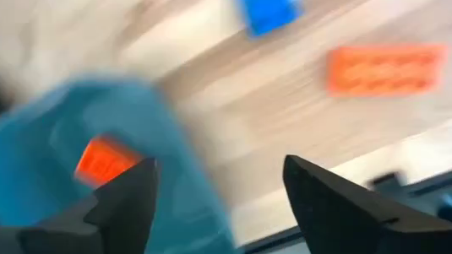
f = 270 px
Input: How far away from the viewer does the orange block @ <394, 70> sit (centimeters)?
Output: The camera is 20.8 cm from the orange block @ <394, 70>.
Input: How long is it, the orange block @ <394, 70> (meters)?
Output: About 0.086 m, I think.
